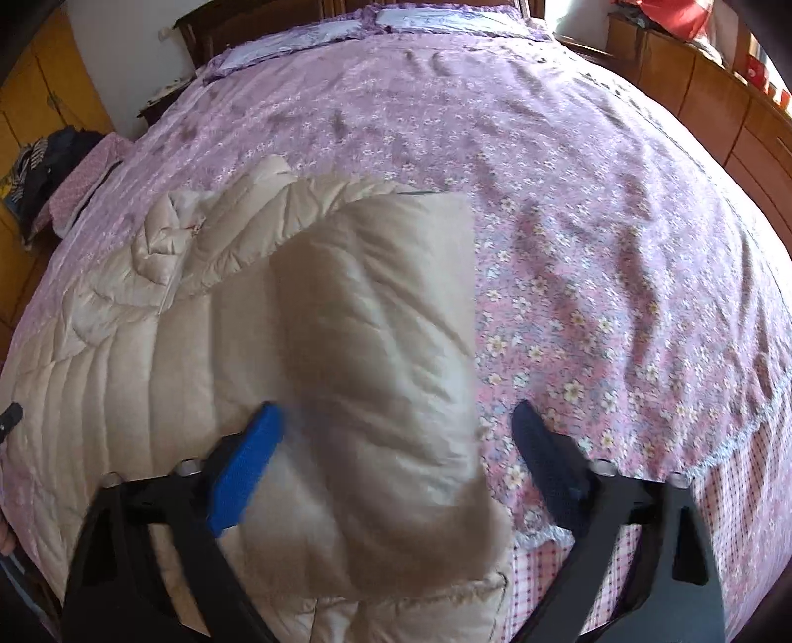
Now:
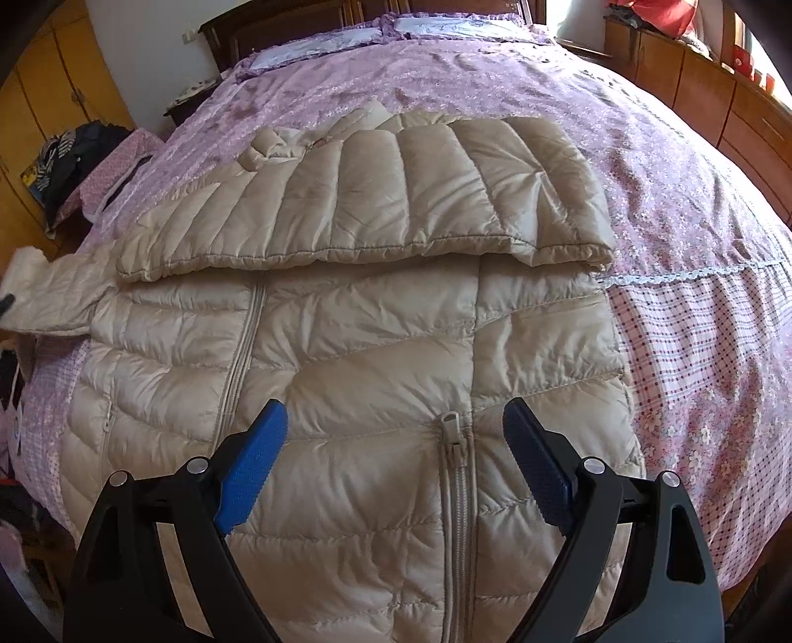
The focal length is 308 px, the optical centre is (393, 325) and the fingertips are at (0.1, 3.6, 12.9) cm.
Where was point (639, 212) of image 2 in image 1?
[645, 364]
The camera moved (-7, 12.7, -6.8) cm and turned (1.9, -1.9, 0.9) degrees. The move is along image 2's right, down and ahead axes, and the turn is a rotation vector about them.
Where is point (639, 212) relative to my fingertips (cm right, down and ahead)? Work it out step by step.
Match in image 1: (645, 364)
Lens distortion: too large to triangulate
Depth by eye ~ 19.5 cm
Right of the camera ~ 22.0 cm
Down from the camera ~ -10.1 cm
From the fingertips = (right, down, depth) - fingertips = (22.0, -10.1, 19.5) - (0.1, 3.6, 12.9) = (21.9, -13.7, 6.6) cm
Is that point where the fingertips would close? no
